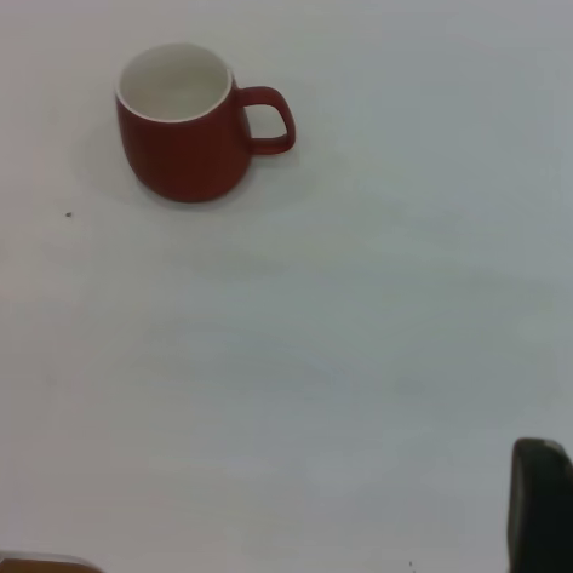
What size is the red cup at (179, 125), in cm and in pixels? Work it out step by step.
Actual size ≈ 9.5 cm
Opposite edges: (128, 161), (237, 86)
Apparent size = sqrt((237 - 128)^2 + (161 - 86)^2) = 132 px
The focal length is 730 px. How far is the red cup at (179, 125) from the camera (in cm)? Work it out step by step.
Depth = focal length * actual size / apparent size = 730 * 9.5 / 132 = 52.5 cm
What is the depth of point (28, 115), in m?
0.59
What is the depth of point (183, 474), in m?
0.45
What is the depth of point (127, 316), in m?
0.50
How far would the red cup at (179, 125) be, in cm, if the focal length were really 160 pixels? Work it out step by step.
Depth = focal length * actual size / apparent size = 160 * 9.5 / 132 = 11.5 cm
